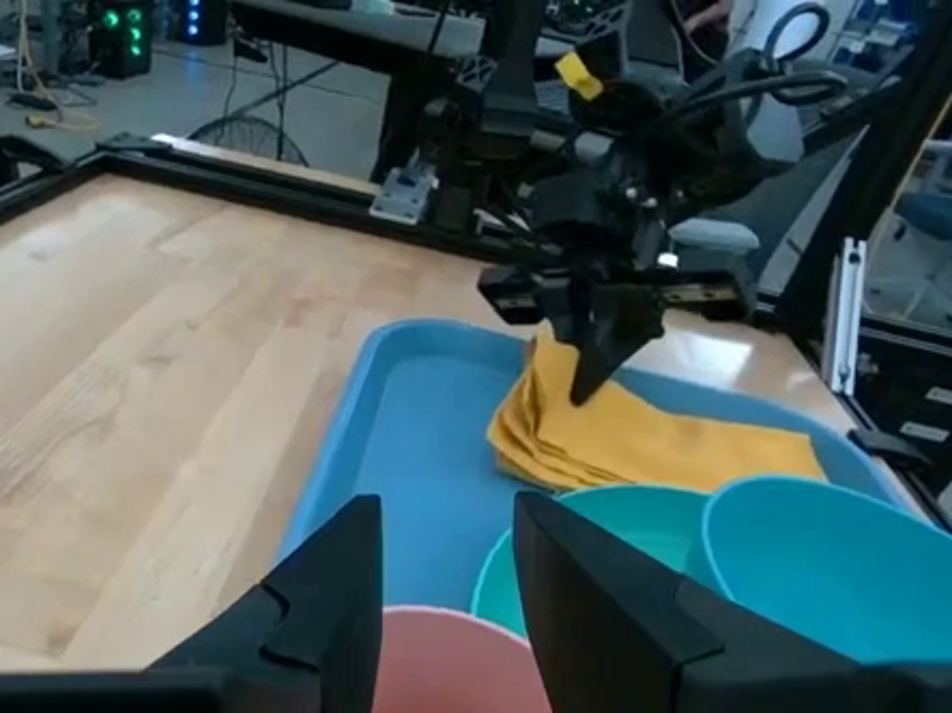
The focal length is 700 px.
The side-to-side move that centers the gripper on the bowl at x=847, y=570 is 20.6 centimeters to the right.
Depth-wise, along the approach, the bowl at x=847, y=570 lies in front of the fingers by 17.5 centimeters.
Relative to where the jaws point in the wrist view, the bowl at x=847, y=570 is 12.9 centimeters down.
